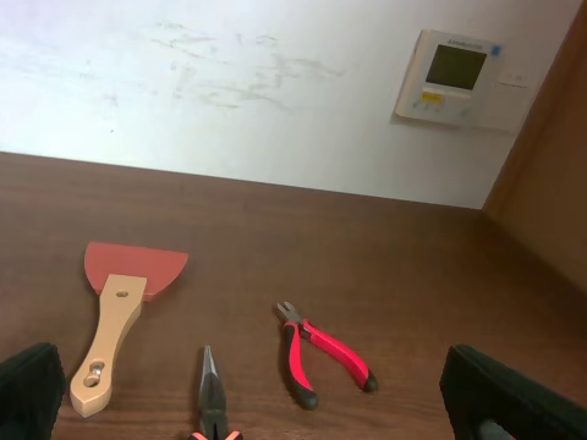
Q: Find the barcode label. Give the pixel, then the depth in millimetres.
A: No barcode label visible.
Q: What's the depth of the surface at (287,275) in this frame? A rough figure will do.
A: ~438 millimetres.
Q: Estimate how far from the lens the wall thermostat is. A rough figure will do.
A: ~624 millimetres.
